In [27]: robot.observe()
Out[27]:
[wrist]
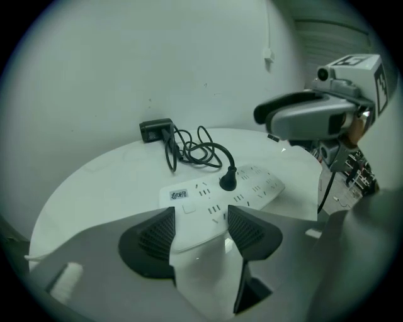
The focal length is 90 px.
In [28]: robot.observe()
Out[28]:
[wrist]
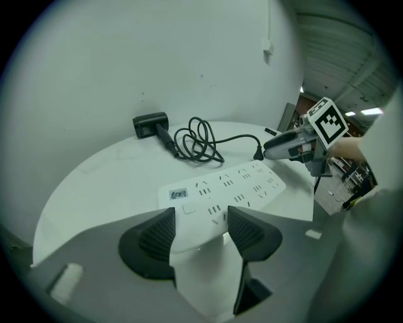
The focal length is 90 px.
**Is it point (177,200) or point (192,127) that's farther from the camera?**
Point (192,127).

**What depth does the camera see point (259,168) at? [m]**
0.14 m.

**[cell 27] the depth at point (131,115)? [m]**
0.29 m.

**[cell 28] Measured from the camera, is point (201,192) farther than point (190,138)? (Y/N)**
N.

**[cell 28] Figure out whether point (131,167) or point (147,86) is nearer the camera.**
Point (131,167).

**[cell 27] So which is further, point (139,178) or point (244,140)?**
Point (244,140).

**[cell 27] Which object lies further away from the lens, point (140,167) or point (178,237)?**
Point (140,167).

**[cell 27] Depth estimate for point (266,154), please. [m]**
0.32 m.

